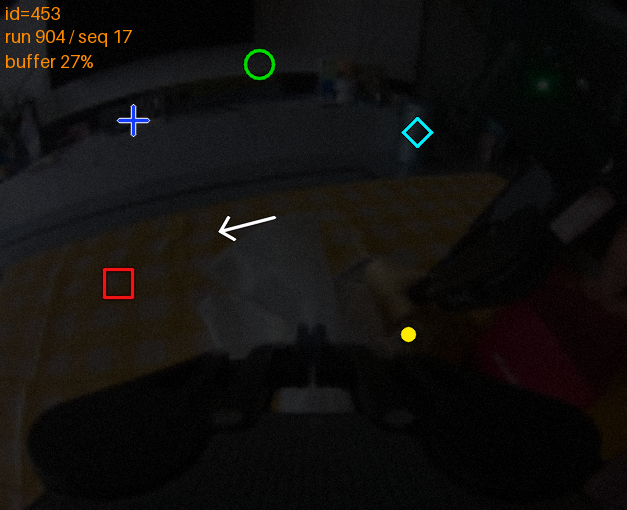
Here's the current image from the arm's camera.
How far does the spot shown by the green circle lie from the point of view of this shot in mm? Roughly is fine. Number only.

1408

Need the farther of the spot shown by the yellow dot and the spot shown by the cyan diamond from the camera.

spot shown by the cyan diamond

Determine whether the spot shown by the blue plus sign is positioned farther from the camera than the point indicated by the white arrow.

yes

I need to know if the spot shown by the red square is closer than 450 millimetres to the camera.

yes

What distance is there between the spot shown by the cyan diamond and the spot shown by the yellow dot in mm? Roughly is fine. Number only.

1677

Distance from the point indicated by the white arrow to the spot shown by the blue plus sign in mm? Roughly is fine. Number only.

1485

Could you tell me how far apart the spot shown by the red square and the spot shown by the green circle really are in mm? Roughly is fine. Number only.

1618

